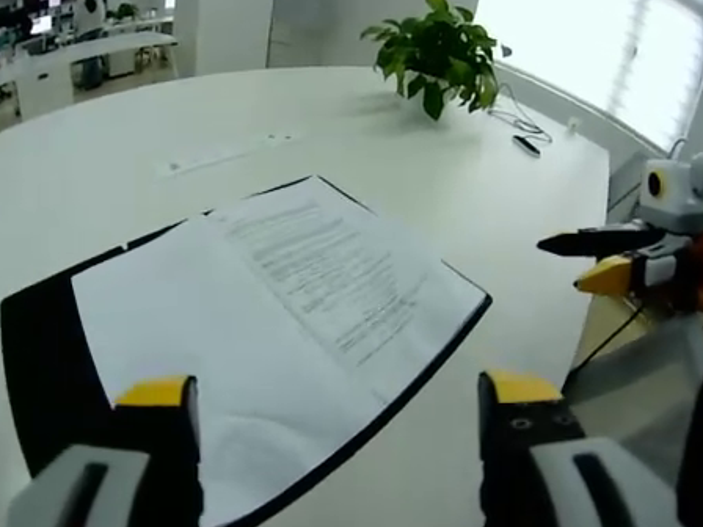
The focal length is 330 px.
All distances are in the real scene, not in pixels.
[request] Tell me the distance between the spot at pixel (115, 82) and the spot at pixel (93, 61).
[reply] Approx. 18.3 inches
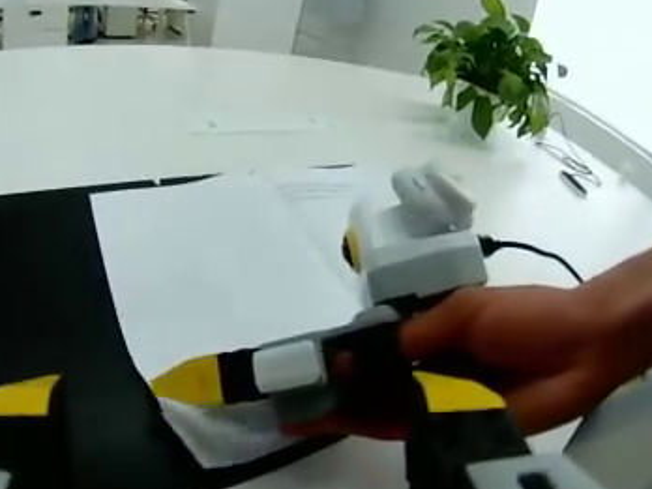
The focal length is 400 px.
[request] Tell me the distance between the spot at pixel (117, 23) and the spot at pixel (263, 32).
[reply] Approx. 98.8 inches
